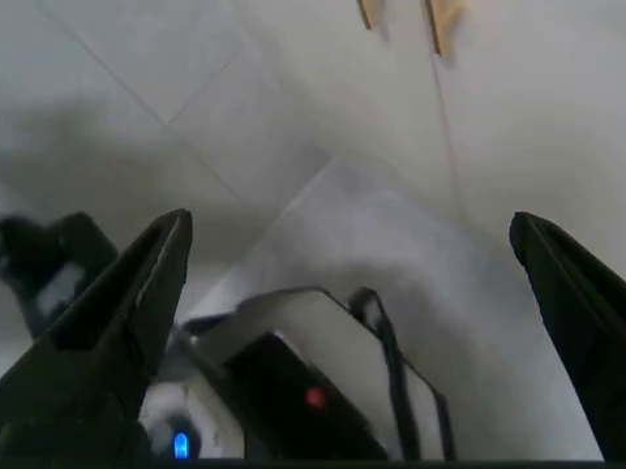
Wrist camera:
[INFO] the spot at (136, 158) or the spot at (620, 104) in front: spot at (620, 104)
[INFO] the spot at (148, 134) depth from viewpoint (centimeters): 72.2
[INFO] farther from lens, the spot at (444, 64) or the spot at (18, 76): spot at (18, 76)
